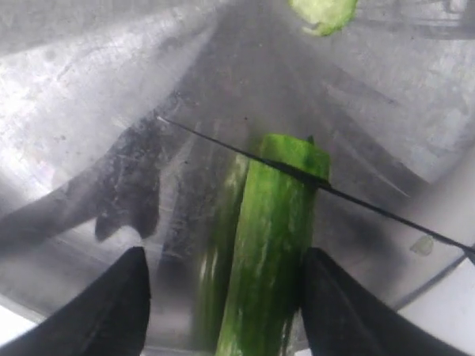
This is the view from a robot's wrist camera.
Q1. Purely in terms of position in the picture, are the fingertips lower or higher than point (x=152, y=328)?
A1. higher

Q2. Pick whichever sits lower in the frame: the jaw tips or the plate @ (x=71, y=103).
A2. the jaw tips

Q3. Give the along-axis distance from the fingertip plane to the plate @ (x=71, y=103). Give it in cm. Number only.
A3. 1.7

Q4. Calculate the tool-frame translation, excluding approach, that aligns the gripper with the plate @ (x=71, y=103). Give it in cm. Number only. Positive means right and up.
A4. -4.7, 5.0

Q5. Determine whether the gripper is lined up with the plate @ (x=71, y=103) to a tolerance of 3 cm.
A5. no

